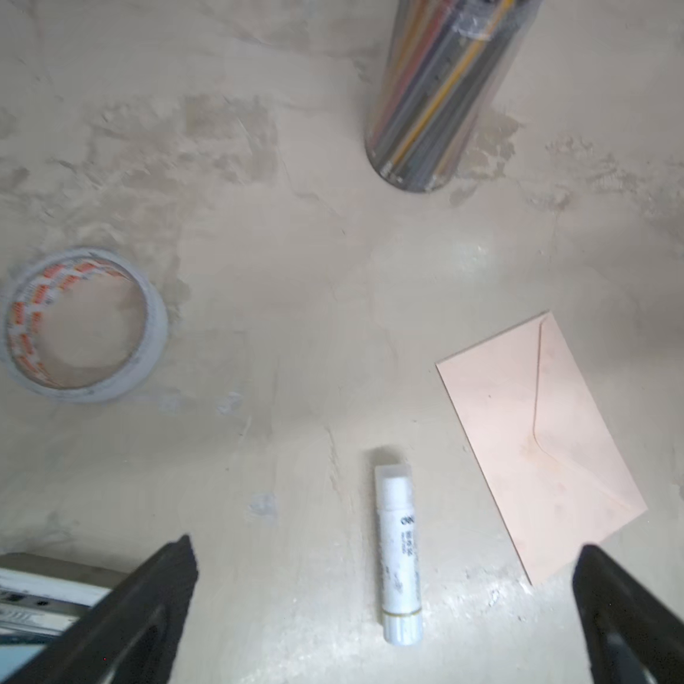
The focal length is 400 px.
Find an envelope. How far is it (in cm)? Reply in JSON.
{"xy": [558, 477], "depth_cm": 30.0}
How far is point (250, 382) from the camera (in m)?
0.279
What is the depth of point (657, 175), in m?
0.395
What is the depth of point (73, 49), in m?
0.318
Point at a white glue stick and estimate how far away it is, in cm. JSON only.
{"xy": [393, 475], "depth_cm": 26.4}
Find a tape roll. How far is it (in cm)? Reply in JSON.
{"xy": [63, 269], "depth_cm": 25.8}
